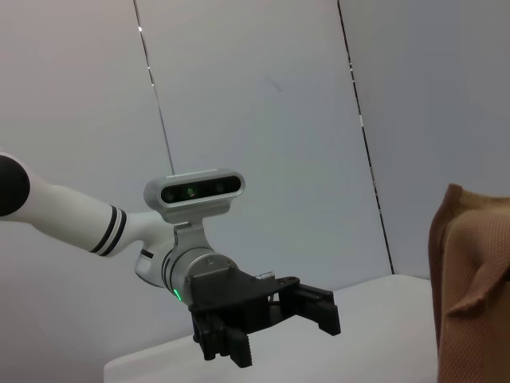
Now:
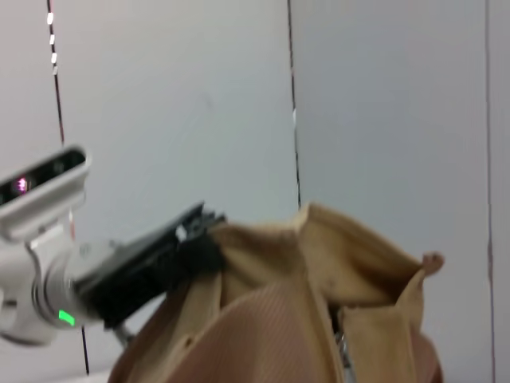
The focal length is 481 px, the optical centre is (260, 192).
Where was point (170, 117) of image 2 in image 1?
[247, 101]
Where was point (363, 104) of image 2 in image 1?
[419, 59]
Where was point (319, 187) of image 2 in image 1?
[387, 146]
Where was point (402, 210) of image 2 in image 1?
[469, 146]
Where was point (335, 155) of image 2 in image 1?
[399, 113]
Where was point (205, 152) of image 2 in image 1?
[281, 128]
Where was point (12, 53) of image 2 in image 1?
[116, 63]
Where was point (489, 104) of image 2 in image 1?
out of view
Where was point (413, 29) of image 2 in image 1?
out of view
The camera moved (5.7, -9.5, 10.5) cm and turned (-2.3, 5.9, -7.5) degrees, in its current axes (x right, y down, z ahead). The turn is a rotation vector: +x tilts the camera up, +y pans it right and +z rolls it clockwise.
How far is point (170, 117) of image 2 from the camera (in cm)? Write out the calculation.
Match in image 1: (247, 101)
Lens distortion: small
Corrected for the turn = (247, 101) rotated by (2.3, -5.9, 7.5) degrees = (210, 76)
Disparity in y = 76 - 117 = -41 px
Pixels from centre = 76 - 192 = -116 px
Depth = (focal length * move down - pixels from centre * move ahead) / disparity = (481 * (-9.5) - (-116) * 10.5) / (-41) = (-4569.5 - (-1218)) / (-41) = -3351.5 / (-41) = 81.7 cm
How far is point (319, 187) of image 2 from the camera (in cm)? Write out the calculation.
Match in image 1: (387, 146)
Lens distortion: small
Corrected for the turn = (387, 146) rotated by (2.3, -5.9, 7.5) degrees = (342, 141)
Disparity in y = 141 - 187 = -46 px
Pixels from centre = 141 - 192 = -51 px
Depth = (focal length * move down - pixels from centre * move ahead) / disparity = (481 * (-9.5) - (-51) * 10.5) / (-46) = (-4569.5 - (-535.5)) / (-46) = -4034 / (-46) = 87.7 cm
